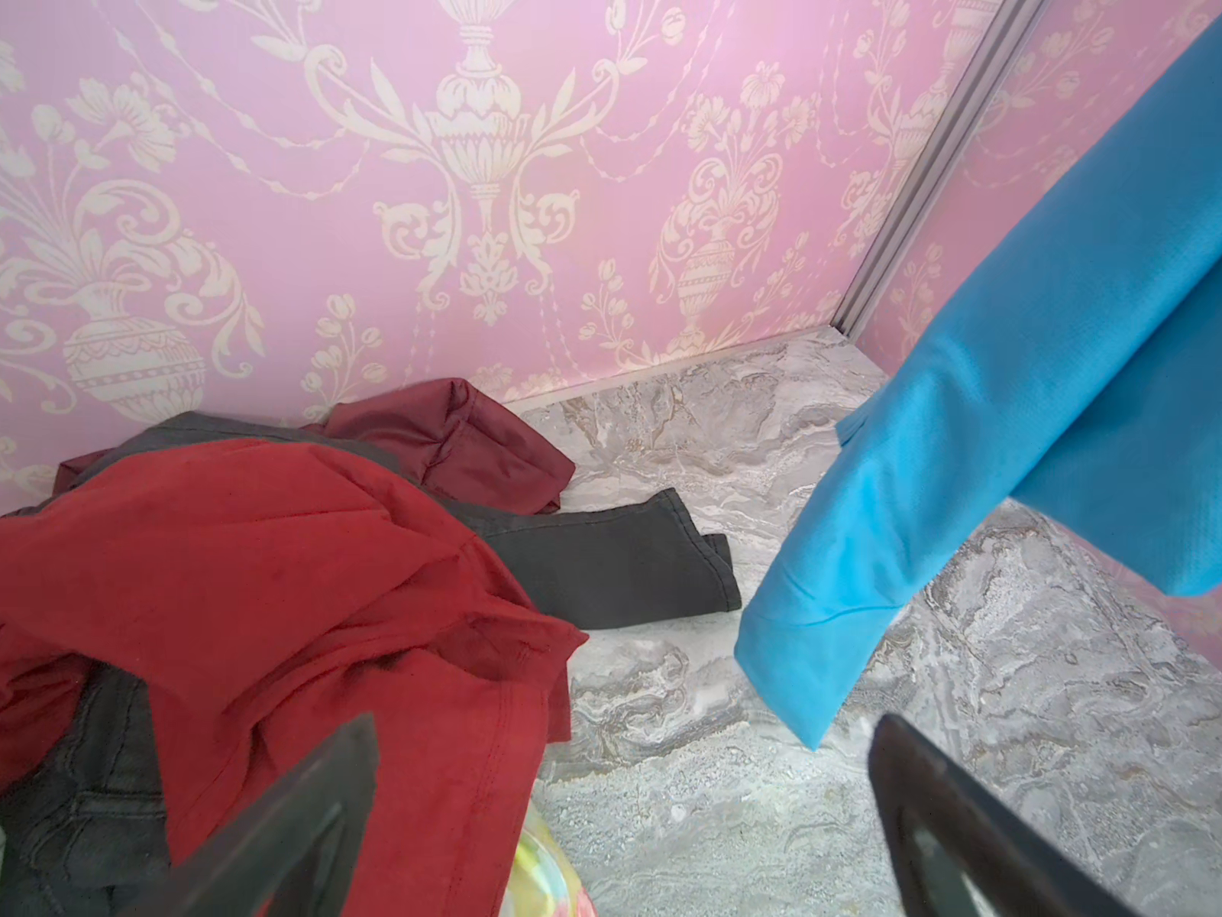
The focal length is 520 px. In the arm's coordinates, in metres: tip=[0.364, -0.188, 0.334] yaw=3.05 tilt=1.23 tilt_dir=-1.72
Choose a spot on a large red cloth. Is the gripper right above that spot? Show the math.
Large red cloth: pixel (253, 571)
Spot straight below the gripper: (538, 898)
Gap right in the image ≈ -0.169 m
Gap up in the image ≈ 0.119 m
Image right, in the arm's axes = (cos(yaw), sin(yaw)) = (cos(3.05), sin(3.05)) = (-0.996, 0.091)
Image up, in the arm's axes = (-sin(yaw), cos(yaw)) = (-0.091, -0.996)
Move = gap right × image right + gap up × image up = -0.169 × (-0.996, 0.091) + 0.119 × (-0.091, -0.996) = (0.157, -0.134) m
New position = tip + move = (0.364, -0.188) + (0.157, -0.134) = (0.521, -0.322) m
Length of the move = √(0.157² + (-0.134)²) = 0.206 m
Lined up (within 0.02 m)? 0.206 ≥ 0.02, so no
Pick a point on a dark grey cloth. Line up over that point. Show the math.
Dark grey cloth: pixel (610, 564)
Spot straight below the gripper: (538, 898)
Gap right in the image ≈ 0.045 m
Gap up in the image ≈ 0.227 m
Image right, in the arm's axes = (cos(yaw), sin(yaw)) = (cos(3.05), sin(3.05)) = (-0.996, 0.091)
Image up, in the arm's axes = (-sin(yaw), cos(yaw)) = (-0.091, -0.996)
Move = gap right × image right + gap up × image up = 0.045 × (-0.996, 0.091) + 0.227 × (-0.091, -0.996) = (-0.065, -0.222) m
New position = tip + move = (0.364, -0.188) + (-0.065, -0.222) = (0.299, -0.410) m
Length of the move = √((-0.065)² + (-0.222)²) = 0.231 m
Lined up before the move (within 0.02 m)? 0.231 ≥ 0.02, so no
